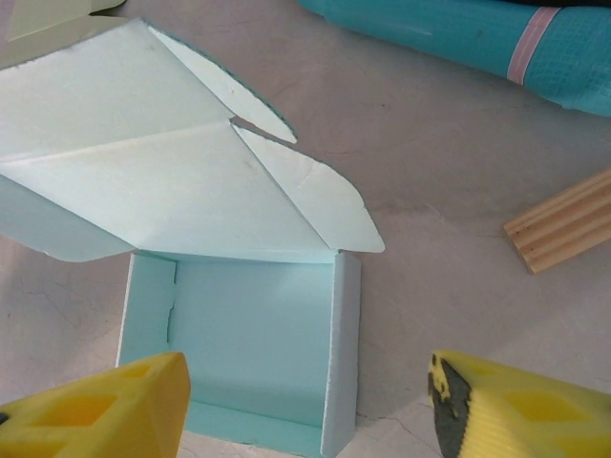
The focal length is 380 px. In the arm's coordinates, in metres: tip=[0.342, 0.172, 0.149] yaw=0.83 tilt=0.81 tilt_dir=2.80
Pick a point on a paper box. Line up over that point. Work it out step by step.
Paper box: pixel (250, 336)
Where the gripper would land: (398, 348)
Offset right in the image ≈ -0.098 m
Offset up in the image ≈ 0.008 m
Image right, in the arm's axes = (cos(yaw), sin(yaw)) = (cos(0.83), sin(0.83)) = (0.675, 0.738)
Image up, in the arm's axes = (-sin(yaw), cos(yaw)) = (-0.738, 0.675)
Move = offset right × image right + offset up × image up = -0.098 × (0.675, 0.738) + 0.008 × (-0.738, 0.675) = (-0.072, -0.067) m
Target = tip + move = (0.342, 0.172) + (-0.072, -0.067) = (0.270, 0.105) m
Distance to move = √((-0.072)² + (-0.067)²) = 0.098 m
Already lined up (within 0.02 m)? 0.098 ≥ 0.02, so no
